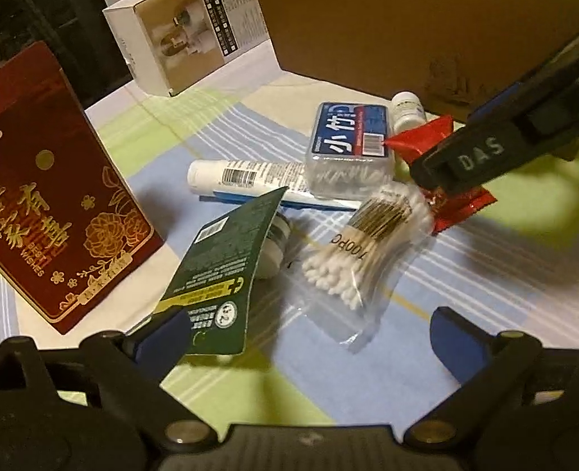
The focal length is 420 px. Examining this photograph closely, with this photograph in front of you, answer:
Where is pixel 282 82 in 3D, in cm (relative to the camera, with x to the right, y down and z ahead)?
(-0.9, -16.9, 44.5)

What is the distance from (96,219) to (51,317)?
0.258 feet

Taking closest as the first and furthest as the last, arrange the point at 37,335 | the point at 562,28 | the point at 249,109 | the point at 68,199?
the point at 562,28 < the point at 68,199 < the point at 37,335 < the point at 249,109

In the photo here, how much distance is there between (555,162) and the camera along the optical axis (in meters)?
0.249

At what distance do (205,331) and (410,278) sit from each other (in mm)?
114

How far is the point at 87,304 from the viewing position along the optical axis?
27.7cm

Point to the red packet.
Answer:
(465,208)

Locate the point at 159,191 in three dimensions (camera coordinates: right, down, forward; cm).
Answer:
(-11.6, -3.8, 36.3)

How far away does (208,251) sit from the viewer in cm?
26.3

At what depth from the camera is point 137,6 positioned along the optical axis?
42.3cm

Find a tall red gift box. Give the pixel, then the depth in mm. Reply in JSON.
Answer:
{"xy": [33, 189], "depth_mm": 223}

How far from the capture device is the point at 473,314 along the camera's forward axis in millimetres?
198

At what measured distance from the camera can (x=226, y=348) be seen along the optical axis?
0.199 m

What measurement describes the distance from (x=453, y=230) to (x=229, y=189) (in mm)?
160

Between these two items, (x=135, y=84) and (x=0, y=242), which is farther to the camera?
(x=135, y=84)

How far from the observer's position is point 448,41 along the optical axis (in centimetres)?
26.4

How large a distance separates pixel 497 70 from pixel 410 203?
0.393ft

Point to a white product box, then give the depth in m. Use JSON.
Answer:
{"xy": [185, 21], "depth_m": 0.471}

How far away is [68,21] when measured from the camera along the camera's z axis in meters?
1.448

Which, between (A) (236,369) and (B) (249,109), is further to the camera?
(B) (249,109)
